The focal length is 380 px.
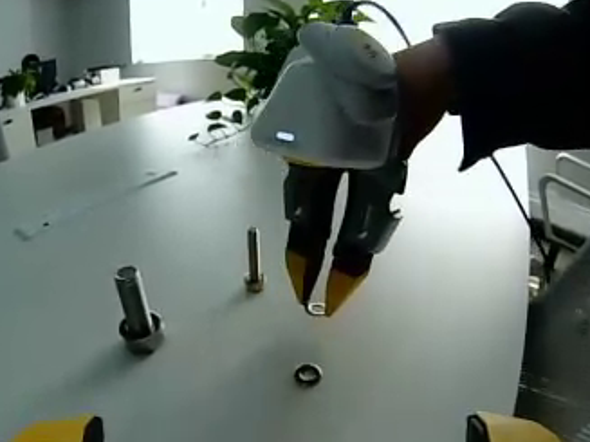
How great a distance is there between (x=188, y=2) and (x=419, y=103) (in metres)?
3.931

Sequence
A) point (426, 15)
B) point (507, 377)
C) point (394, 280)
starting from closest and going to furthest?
1. point (507, 377)
2. point (394, 280)
3. point (426, 15)

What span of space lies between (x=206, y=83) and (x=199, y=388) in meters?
3.680

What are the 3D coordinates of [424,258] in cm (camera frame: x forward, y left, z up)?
(41.1, -14.6, -4.1)

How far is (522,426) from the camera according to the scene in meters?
0.085

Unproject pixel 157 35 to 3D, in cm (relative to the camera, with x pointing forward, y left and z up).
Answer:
(366.3, 146.4, 207.8)

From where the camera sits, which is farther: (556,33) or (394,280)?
(394,280)

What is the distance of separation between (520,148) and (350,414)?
101.8 centimetres

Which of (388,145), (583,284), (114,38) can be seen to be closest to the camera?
(388,145)

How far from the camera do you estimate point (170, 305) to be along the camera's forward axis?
1.080 feet

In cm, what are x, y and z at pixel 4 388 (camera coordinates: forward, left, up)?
(21.6, 23.0, -12.9)

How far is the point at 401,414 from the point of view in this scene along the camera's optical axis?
229 millimetres

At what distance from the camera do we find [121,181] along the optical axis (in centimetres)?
63.0

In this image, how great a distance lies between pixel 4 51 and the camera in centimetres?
362.4

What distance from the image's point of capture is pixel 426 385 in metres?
0.251

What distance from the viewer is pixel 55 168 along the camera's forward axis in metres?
0.733

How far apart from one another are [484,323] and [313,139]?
0.246 meters

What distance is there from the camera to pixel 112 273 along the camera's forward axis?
37.2cm

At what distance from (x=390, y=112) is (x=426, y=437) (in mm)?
200

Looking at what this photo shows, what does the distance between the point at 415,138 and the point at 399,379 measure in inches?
6.75

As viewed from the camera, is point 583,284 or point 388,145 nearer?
point 388,145

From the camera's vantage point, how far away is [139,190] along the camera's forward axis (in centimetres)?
59.1
